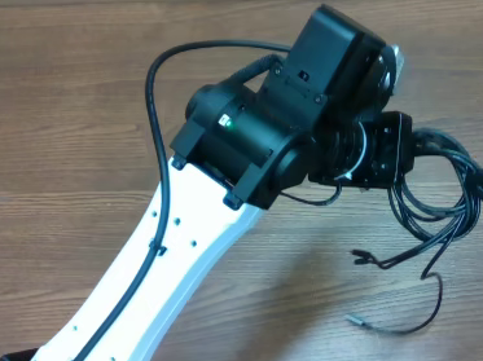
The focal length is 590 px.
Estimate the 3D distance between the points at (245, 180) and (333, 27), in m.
0.125
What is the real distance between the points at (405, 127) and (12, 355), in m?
0.350
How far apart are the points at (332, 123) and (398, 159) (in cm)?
7.1
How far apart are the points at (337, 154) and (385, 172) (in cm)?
5.4
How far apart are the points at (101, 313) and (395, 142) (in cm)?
27.2
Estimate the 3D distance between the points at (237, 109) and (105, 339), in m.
0.173
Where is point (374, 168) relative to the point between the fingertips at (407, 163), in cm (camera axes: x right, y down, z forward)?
-4.4, 1.1, -9.3
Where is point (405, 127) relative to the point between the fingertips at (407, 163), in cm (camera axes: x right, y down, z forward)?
-1.7, -2.5, -10.0
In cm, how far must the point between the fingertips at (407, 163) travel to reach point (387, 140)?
10.6
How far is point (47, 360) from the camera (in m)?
0.392
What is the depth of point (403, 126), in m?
0.510
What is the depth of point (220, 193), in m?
0.380
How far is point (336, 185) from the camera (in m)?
0.555
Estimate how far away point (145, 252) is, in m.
0.386
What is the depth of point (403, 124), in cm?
51.0
